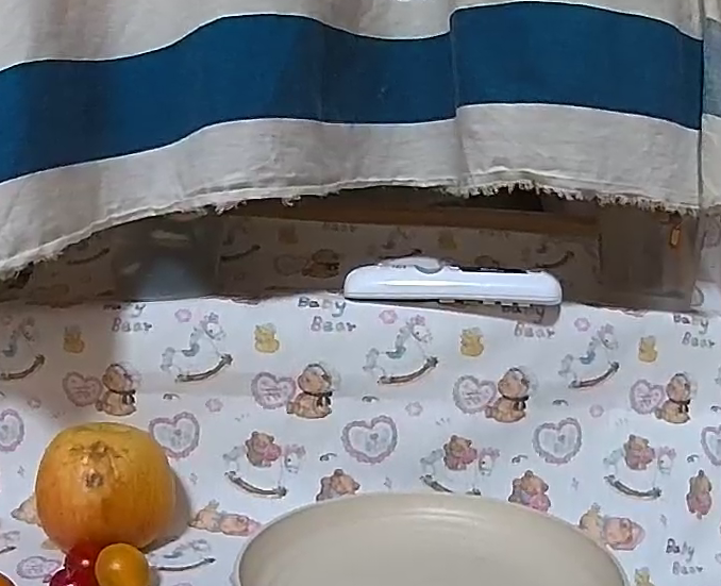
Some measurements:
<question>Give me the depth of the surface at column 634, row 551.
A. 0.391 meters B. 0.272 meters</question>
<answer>A</answer>
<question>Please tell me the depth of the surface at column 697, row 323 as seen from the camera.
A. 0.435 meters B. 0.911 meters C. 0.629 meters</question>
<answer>A</answer>
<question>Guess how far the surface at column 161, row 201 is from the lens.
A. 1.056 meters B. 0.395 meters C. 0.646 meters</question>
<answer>B</answer>
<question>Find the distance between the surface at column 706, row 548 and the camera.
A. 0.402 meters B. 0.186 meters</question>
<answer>A</answer>
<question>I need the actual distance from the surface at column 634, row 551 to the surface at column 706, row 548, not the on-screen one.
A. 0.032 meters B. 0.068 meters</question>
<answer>B</answer>
